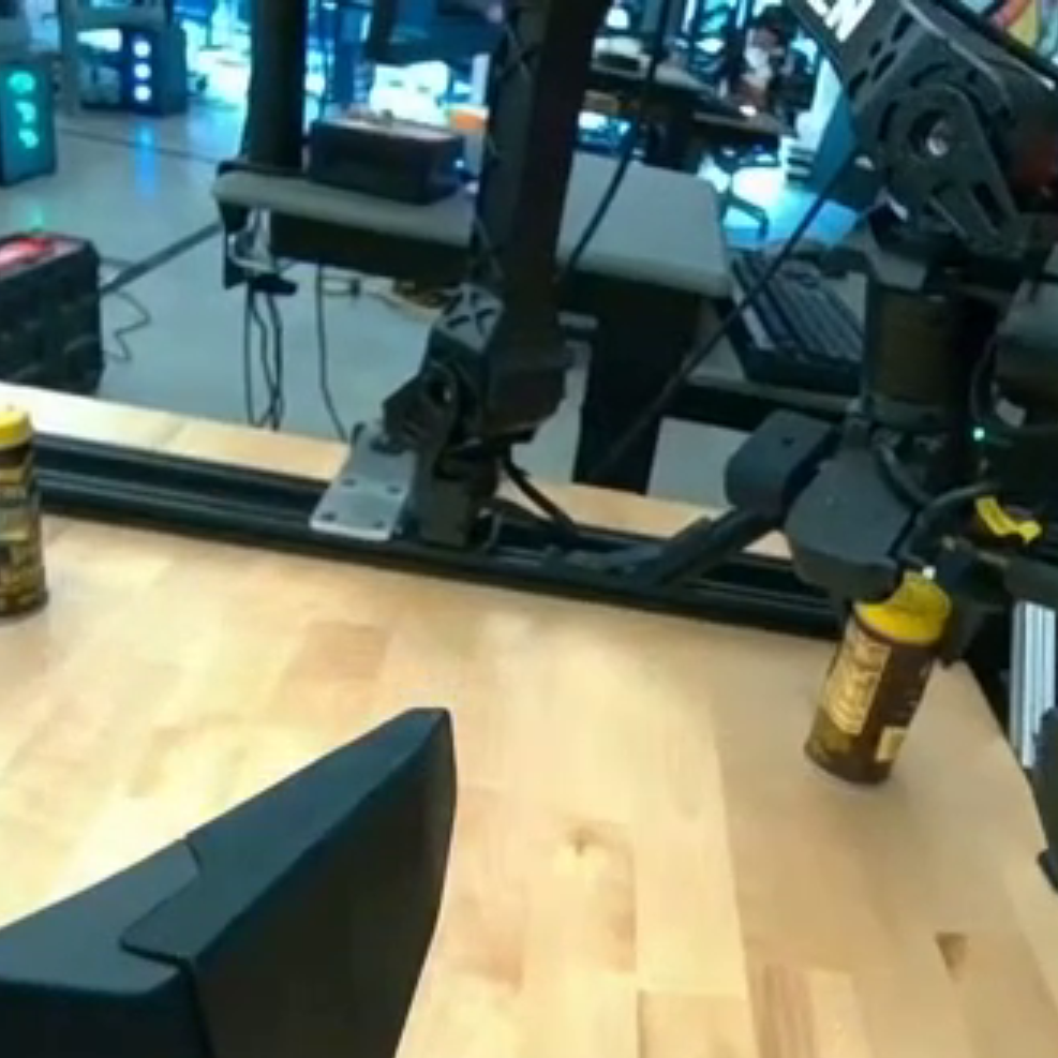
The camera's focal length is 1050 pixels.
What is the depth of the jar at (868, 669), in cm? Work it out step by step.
True size ~ 5.0 cm
Endpoints: (833, 656), (923, 690)
Size in pixels = sqrt((923 - 833)**2 + (690 - 656)**2) = 96 px
Distance from the camera = focal length * true size / size in pixels = 1050 * 5.0 / 96 = 54.7 cm
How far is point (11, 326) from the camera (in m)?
2.352
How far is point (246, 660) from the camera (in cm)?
55.5
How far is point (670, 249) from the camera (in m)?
0.960
